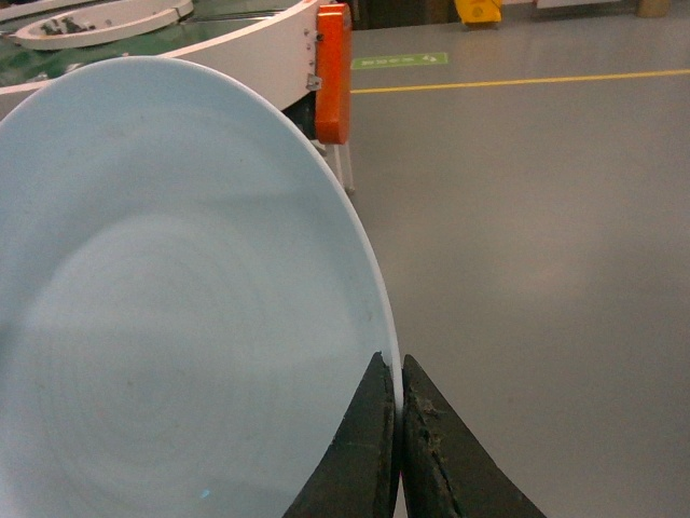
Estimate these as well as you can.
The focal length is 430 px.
Tell me if the point at (166, 203) is nearer to the camera than 9 cm. Reply YES or NO. Answer: NO
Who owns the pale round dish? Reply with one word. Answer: Unknown
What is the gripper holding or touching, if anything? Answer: The gripper is holding the rim of a pale, round dish between its dark fingers.
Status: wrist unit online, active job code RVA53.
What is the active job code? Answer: The active job code is RVA53.
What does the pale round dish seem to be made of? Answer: Glazed ceramic or smooth plastic
What distance is the point at (218, 171) from the camera at? Answer: It's 12.7 cm away.
